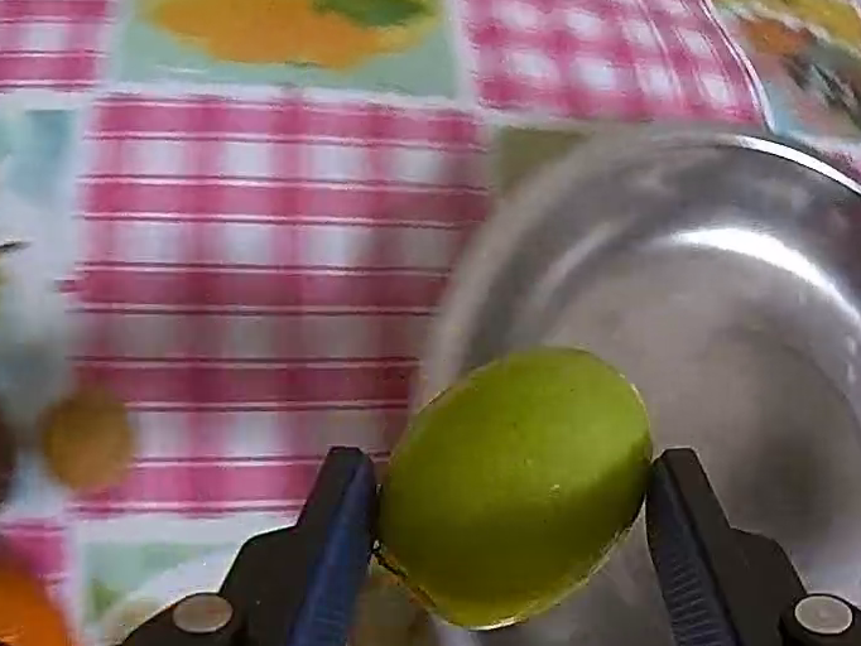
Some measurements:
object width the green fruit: 4.8 centimeters
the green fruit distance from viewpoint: 10.6 centimeters
